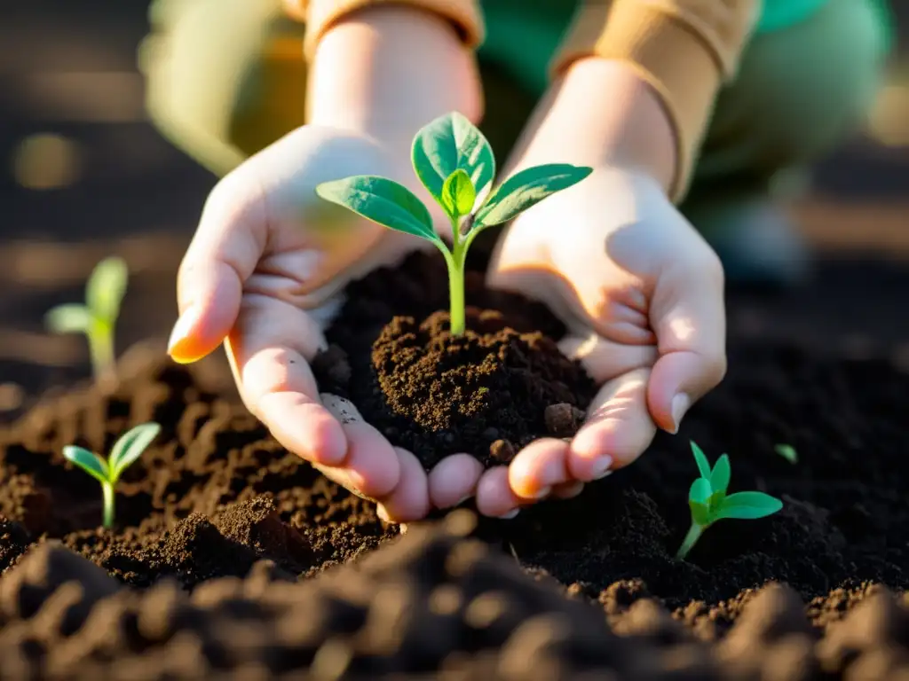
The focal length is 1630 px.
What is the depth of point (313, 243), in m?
0.451
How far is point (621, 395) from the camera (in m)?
0.426
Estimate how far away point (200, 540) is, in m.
0.408
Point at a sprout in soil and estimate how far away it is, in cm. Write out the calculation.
Position in the image: (454, 191)
Opposite edges: (320, 196), (591, 172)
Span in pixels = √((591 − 320)² + (196 − 172)²) = 272 px
Actual span ≈ 7.0 cm
Distance = focal length × actual span / span in pixels = 1630 × 7.0 / 272 = 41.9 cm
